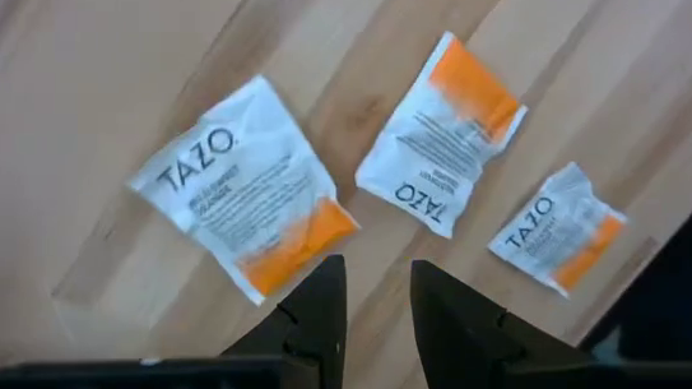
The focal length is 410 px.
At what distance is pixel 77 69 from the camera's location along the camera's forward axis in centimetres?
14.3

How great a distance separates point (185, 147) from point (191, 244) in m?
0.04

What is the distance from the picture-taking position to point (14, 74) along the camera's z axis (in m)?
0.14

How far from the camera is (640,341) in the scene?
0.31 meters

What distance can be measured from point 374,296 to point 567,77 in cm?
15.3

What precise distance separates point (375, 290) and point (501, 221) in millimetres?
83

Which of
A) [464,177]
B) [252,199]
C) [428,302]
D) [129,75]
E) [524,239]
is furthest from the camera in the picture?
[524,239]

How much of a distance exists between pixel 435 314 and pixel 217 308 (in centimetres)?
14.1

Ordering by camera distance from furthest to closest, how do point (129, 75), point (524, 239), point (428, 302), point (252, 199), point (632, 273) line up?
1. point (632, 273)
2. point (524, 239)
3. point (252, 199)
4. point (129, 75)
5. point (428, 302)

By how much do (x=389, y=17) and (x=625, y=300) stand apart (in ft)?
0.91

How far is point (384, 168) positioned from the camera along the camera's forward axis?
194 millimetres

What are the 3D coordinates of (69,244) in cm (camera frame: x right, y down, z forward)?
(-11.1, 2.0, 16.3)

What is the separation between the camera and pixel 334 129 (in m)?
0.18

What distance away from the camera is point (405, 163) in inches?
7.76

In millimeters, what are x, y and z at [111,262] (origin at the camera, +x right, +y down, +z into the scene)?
(-98, 28, 171)

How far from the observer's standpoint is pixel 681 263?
0.990ft

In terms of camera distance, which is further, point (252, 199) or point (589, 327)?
point (589, 327)

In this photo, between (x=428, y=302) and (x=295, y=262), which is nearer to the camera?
(x=428, y=302)

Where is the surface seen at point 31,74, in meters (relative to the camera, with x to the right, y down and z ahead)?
(-0.106, -0.040, 0.139)

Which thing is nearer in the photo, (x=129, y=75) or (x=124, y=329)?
(x=129, y=75)

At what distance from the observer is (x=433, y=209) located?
0.696 ft

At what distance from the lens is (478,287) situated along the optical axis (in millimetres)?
250

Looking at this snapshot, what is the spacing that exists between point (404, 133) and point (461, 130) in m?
0.03
